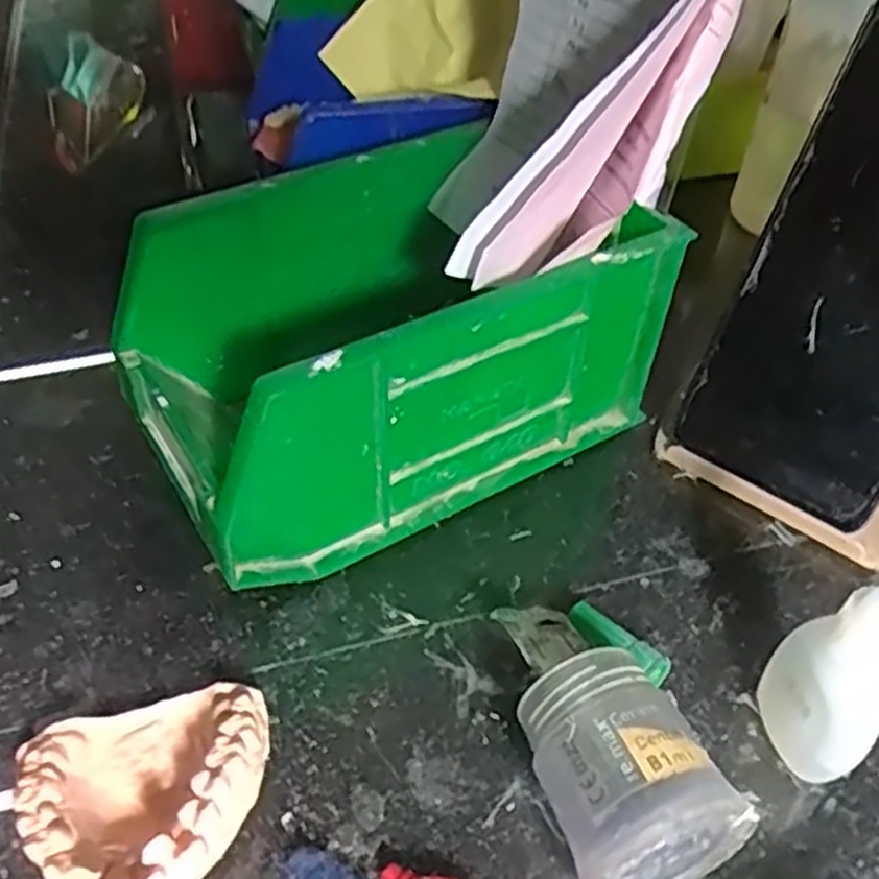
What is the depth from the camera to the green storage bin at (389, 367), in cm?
29.6
